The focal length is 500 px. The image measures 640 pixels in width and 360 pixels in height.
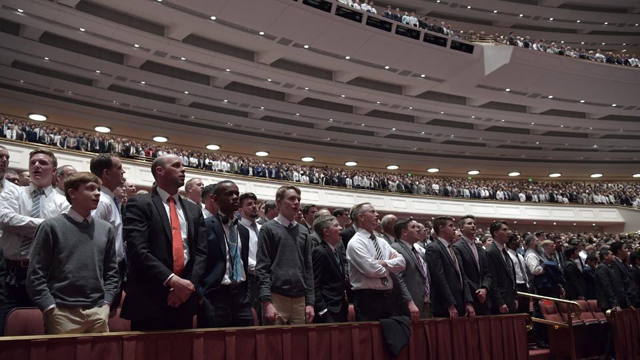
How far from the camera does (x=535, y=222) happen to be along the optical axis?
20328 mm

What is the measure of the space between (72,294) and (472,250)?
3.73m

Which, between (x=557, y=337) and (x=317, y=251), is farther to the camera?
(x=557, y=337)

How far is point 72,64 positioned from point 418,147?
46.8 ft

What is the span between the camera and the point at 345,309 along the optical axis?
407cm

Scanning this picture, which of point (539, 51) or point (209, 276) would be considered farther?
point (539, 51)

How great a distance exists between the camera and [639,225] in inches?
810

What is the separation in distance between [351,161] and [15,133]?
13372mm

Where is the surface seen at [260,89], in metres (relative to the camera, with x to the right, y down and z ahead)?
(-2.12, -3.21, 17.64)

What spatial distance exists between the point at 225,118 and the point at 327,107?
395 centimetres

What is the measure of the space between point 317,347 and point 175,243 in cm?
112

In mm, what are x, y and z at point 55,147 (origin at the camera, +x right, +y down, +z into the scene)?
(-6175, -753, 11578)

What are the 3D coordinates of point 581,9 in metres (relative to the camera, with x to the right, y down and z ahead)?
(11.97, -7.81, 22.80)

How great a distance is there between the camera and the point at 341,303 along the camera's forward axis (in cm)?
403

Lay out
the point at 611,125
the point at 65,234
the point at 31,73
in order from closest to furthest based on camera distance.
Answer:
the point at 65,234, the point at 31,73, the point at 611,125

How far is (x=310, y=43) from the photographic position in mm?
14461

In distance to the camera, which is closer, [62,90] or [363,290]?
[363,290]

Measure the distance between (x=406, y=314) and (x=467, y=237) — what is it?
1290mm

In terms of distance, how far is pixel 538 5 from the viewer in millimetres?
21797

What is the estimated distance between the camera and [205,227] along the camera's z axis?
3096 mm

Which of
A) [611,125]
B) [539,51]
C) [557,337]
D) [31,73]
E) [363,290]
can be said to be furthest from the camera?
[611,125]

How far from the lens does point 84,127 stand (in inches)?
634

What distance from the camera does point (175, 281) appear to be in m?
2.63
